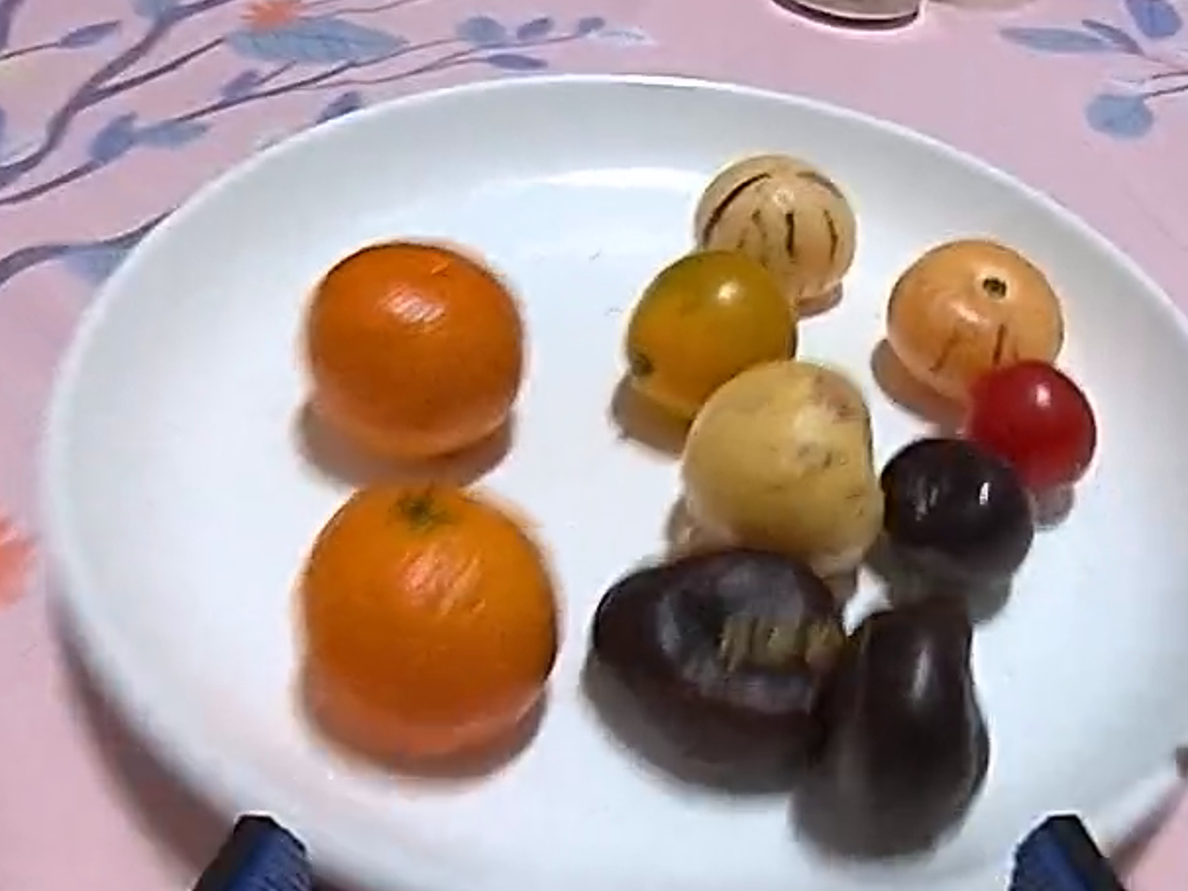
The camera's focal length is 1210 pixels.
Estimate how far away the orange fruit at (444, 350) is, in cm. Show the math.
Physical size ≈ 4.5 cm
Edges: (305, 350), (523, 350)
Size in pixels = 523 − 305 = 218 px
Distance = focal length × physical size ÷ size in pixels = 1210 × 4.5 ÷ 218 = 25.0 cm
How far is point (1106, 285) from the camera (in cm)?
29.2
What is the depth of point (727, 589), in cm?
21.1
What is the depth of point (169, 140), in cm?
36.3
